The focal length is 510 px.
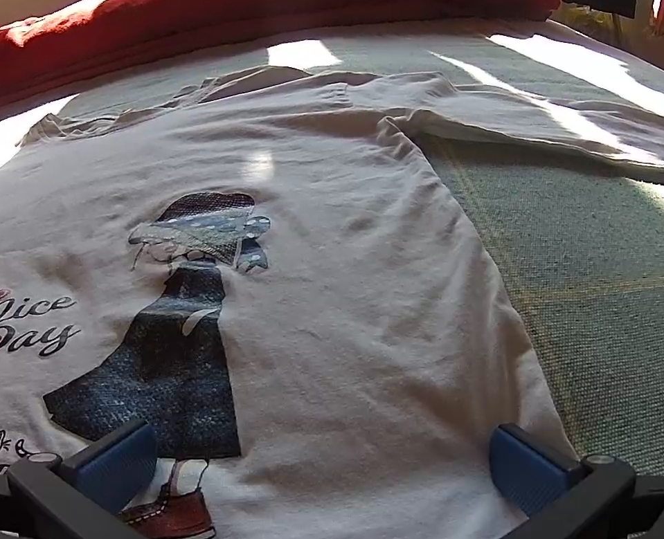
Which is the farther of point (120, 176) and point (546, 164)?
point (120, 176)

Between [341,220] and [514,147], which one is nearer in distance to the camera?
[341,220]

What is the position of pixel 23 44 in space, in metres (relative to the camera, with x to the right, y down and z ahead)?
(-0.506, -0.385, 0.688)

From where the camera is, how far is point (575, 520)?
0.064 meters

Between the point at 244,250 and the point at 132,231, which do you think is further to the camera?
the point at 132,231

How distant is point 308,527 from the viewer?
0.118m

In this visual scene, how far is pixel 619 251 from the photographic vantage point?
205 mm

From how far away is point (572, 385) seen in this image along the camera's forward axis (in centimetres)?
14.9

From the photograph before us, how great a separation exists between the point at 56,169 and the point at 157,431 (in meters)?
0.282

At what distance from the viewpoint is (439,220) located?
220 millimetres

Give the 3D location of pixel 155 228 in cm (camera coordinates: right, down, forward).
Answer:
(-8.6, -2.1, 24.3)

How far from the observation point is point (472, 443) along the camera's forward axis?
5.31 inches

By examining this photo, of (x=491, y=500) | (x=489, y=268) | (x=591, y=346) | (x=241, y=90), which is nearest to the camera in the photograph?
(x=491, y=500)

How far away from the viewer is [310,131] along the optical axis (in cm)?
32.7

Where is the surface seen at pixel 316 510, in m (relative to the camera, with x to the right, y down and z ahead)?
(-0.004, 0.062, 0.122)

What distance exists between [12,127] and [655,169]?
0.681 m

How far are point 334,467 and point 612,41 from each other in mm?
2416

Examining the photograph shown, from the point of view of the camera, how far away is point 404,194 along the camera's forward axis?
0.242m

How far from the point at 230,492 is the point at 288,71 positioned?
404mm

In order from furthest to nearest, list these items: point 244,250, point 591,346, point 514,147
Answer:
point 514,147 > point 244,250 > point 591,346

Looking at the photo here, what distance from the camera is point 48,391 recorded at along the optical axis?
160 millimetres

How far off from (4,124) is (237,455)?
654mm
